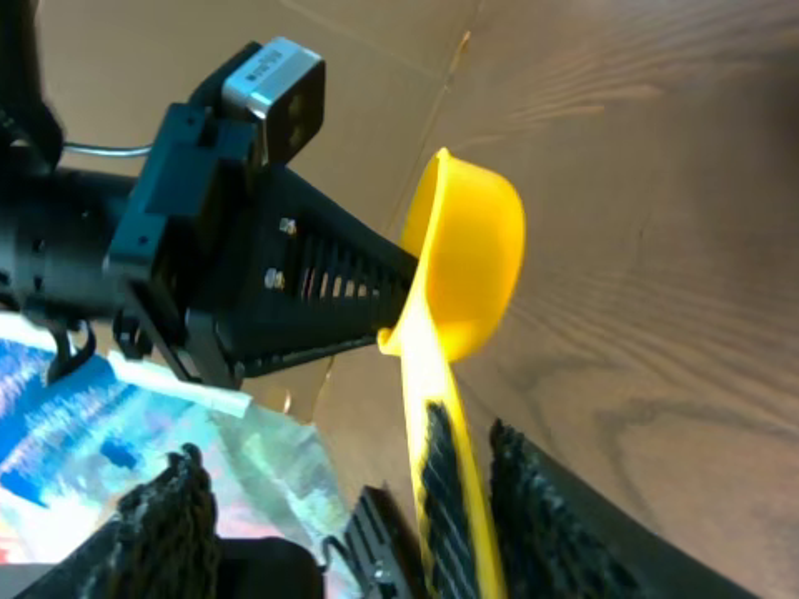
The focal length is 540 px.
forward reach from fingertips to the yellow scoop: 7 cm
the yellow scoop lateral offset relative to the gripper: right: 4 cm
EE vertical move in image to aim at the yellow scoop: up
